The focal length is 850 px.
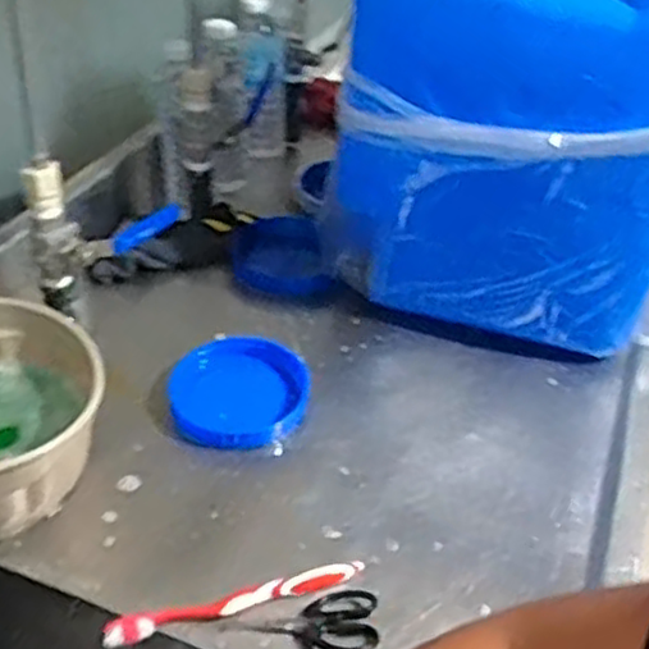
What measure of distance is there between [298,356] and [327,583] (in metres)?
0.245

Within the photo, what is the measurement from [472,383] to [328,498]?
0.190 metres

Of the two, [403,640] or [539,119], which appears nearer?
[403,640]

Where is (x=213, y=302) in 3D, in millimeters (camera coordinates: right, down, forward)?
(-117, -23, 903)

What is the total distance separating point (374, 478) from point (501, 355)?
0.676ft

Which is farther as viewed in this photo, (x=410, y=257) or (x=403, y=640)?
(x=410, y=257)

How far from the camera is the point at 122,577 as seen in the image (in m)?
0.656

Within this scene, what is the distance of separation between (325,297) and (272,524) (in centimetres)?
28.1

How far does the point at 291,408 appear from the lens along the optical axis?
0.766 meters

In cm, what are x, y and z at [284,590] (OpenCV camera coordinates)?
(-2.8, 19.2, 62.5)

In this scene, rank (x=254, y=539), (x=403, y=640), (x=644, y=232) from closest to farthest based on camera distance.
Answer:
(x=403, y=640) < (x=254, y=539) < (x=644, y=232)

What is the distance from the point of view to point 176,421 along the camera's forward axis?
752mm

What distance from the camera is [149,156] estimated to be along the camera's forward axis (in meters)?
0.960

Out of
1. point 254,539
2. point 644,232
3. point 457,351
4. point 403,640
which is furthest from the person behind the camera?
point 457,351

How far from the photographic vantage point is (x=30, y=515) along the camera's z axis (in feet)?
2.144

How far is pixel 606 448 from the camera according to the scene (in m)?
0.750

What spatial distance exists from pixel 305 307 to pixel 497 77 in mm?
322

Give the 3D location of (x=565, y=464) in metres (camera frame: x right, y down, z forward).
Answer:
(0.212, 0.123, 0.740)

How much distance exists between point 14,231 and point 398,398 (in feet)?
1.247

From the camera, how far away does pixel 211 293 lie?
0.909m

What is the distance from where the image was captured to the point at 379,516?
2.287ft

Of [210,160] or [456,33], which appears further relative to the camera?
[210,160]

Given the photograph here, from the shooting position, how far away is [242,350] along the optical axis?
2.647ft
